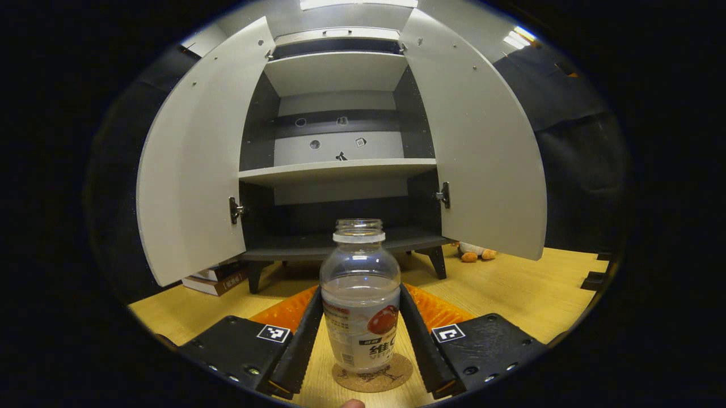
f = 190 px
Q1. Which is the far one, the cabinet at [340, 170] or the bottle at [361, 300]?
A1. The cabinet

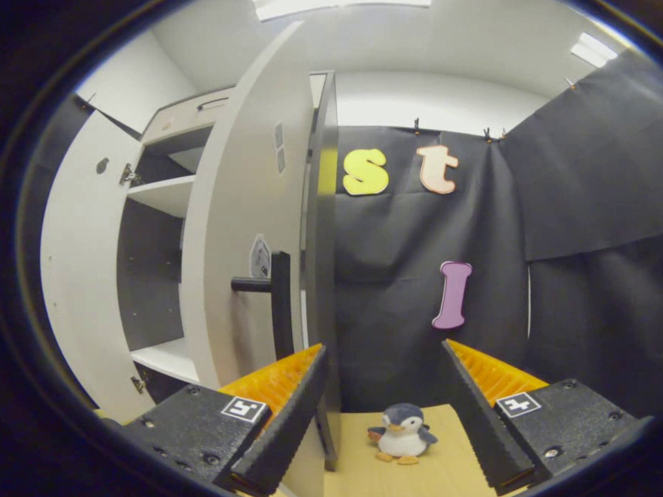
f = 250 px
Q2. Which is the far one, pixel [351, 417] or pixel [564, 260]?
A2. Pixel [351, 417]

